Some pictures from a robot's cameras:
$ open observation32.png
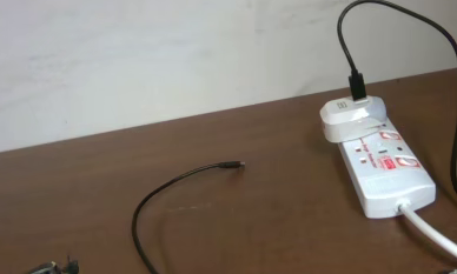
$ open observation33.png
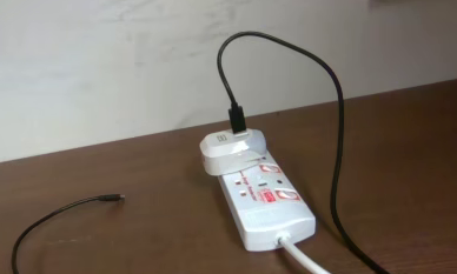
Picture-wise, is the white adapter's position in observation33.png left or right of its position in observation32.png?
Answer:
Left.
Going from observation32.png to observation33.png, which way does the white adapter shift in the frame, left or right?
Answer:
Left.
